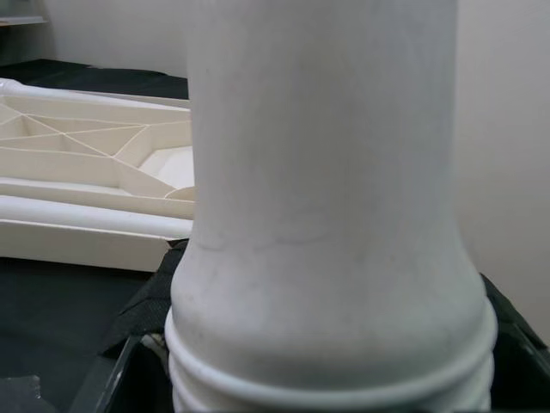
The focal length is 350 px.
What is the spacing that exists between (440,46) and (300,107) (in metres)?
0.025

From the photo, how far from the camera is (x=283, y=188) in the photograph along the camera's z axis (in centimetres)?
5.8

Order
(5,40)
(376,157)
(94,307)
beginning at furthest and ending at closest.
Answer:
(5,40) → (94,307) → (376,157)

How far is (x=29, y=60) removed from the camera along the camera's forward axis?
2.682ft

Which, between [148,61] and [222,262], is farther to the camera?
[148,61]

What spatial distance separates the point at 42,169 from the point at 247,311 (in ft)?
1.255

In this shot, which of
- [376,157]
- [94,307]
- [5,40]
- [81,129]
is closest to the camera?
[376,157]

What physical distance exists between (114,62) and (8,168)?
21.67 inches

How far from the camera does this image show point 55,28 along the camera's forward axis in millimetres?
795

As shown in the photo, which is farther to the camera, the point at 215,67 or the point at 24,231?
the point at 24,231

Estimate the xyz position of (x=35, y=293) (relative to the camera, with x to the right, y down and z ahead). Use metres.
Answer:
(-0.165, 0.059, 0.236)

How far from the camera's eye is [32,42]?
80.6 cm

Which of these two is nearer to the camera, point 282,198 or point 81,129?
point 282,198

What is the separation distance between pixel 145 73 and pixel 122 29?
10.9cm

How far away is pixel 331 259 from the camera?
59 millimetres

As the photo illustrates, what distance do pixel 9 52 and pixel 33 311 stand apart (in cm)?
82.3

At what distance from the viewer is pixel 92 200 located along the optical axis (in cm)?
28.5

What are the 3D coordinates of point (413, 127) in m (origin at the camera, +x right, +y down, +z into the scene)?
(0.022, -0.013, 0.057)

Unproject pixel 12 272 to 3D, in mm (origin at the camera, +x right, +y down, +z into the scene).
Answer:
(-192, 47, 251)

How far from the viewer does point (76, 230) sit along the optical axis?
243mm

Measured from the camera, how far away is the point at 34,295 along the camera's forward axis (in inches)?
9.24

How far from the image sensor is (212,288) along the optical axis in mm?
62

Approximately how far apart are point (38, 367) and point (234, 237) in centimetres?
19.8
